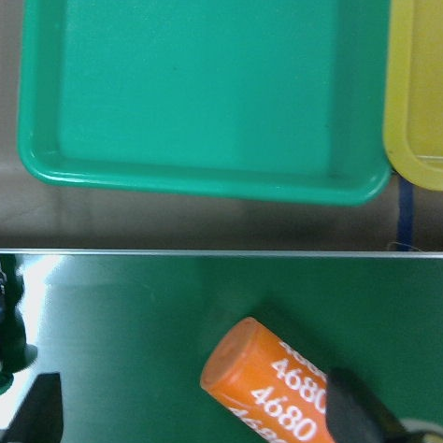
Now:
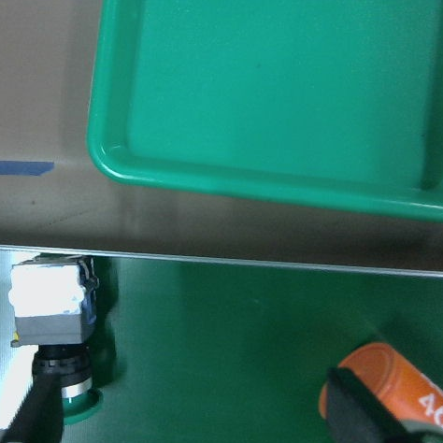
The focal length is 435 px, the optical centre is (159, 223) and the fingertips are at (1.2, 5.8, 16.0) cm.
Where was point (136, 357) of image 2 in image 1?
[42, 342]
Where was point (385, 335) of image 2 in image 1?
[262, 310]
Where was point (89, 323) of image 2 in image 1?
out of view
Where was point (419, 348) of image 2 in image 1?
[287, 320]
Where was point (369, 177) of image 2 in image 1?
[274, 167]
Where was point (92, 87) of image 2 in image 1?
[18, 95]
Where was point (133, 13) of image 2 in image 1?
[54, 23]
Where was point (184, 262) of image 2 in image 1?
[82, 255]
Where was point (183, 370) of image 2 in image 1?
[85, 352]
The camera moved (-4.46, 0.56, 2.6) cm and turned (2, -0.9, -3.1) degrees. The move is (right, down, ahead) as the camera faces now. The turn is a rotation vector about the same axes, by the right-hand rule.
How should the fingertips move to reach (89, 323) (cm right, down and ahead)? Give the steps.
Match in image 1: out of view, so can't triangulate
Depth by eye ≈ 20.4 cm
Right of the camera = (x - centre x) × depth / focal length = (89 - 159) × 20.4 / 435 = -3.3 cm
Down from the camera = (y - centre y) × depth / focal length = (323 - 223) × 20.4 / 435 = 4.7 cm
Offset = (right, down, depth) - fingertips = (-3.3, 4.7, 20.4) - (1.2, 5.8, 16.0) = (-4.5, -1.1, 4.4) cm
Between the fingers? no
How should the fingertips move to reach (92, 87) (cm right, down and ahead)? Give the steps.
Match in image 1: (18, 95)
Lens distortion: small
Corrected for the turn = (18, 95) rotated by (-2, 0.9, 3.1) degrees = (33, 105)
Disparity in x = 33 - 92 = -59 px
Pixels from centre = 33 - 159 = -126 px
Depth = (focal length × move right - pixels from centre × move ahead) / disparity = (435 × (-4.46) - (-126) × 2.6) / (-59) = (-1940.1 - (-327.6)) / (-59) = -1612.5 / (-59) = 27.3 cm
Right of the camera = (x - centre x) × depth / focal length = (92 - 159) × 27.3 / 435 = -4.2 cm
Down from the camera = (y - centre y) × depth / focal length = (87 - 223) × 27.3 / 435 = -8.5 cm
Offset = (right, down, depth) - fingertips = (-4.2, -8.5, 27.3) - (1.2, 5.8, 16.0) = (-5.4, -14.3, 11.3) cm
Between the fingers? no
